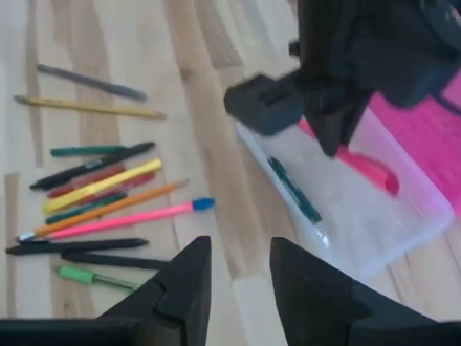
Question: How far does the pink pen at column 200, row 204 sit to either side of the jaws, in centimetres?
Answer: 2.1 cm to the left

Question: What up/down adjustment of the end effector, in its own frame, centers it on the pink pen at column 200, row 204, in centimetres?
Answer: 8.5 cm down

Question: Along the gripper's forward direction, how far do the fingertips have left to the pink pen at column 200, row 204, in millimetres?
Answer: 238 mm

